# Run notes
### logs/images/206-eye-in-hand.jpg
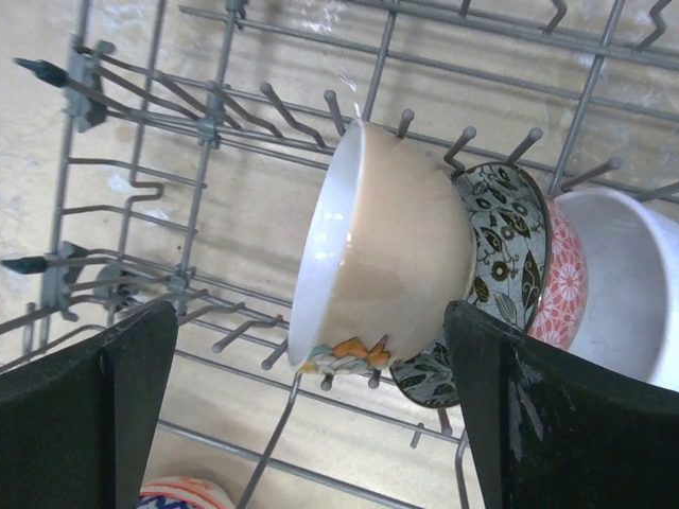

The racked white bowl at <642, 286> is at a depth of 6.7 in.
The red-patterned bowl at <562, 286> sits 6.7 in from the camera.
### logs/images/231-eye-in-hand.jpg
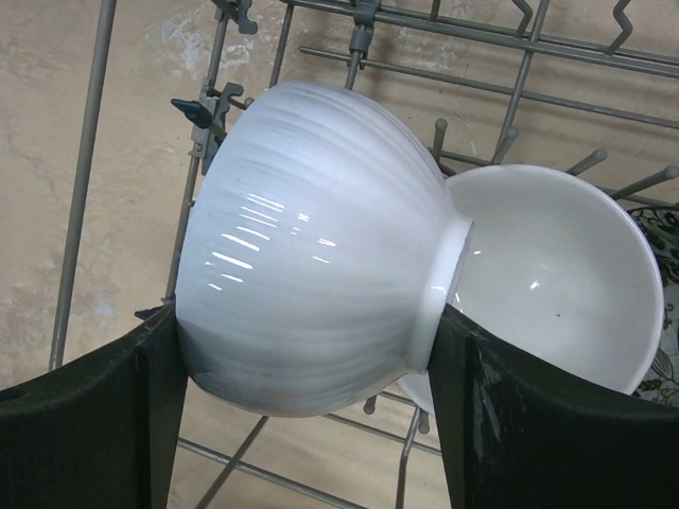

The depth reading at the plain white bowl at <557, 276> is 8.3 in.
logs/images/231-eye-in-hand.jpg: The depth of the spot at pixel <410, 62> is 11.3 in.
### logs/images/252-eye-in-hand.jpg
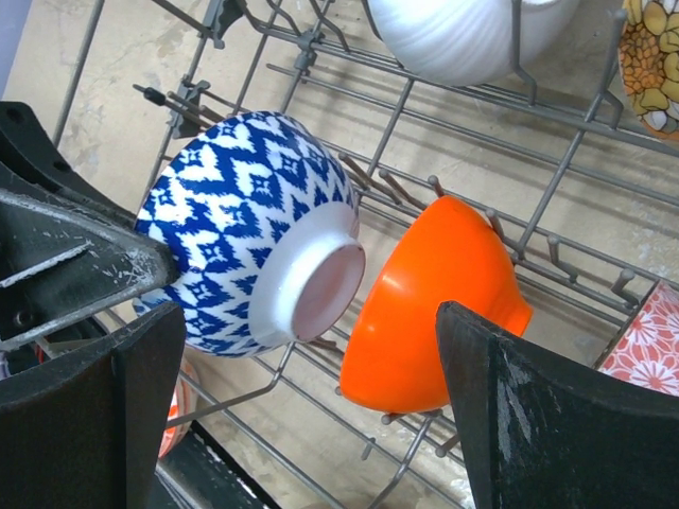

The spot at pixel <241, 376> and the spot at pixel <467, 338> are 12.6 in apart.
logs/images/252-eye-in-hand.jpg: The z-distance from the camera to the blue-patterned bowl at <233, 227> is 6.3 in.
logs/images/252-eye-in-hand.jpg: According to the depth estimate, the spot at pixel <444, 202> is 7.9 in from the camera.
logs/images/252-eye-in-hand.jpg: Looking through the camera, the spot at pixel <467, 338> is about 4.8 in away.
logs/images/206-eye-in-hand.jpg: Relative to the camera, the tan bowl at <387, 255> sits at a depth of 6.3 in.
